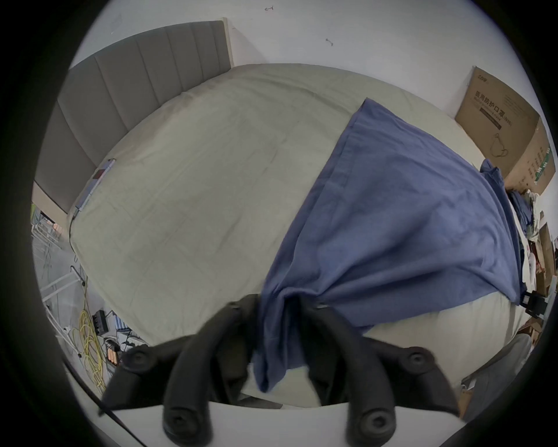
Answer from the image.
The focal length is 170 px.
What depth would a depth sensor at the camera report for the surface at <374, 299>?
I'd estimate 0.127 m.
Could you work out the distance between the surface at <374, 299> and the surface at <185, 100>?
Close to 0.655 m.
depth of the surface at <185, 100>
It's 0.373 m away.
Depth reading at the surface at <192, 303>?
Depth: 0.116 m.
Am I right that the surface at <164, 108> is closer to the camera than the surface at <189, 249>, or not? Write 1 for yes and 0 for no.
0
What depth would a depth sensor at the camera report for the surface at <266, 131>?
Close to 0.228 m.
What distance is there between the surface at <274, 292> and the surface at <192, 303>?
roughly 0.070 m
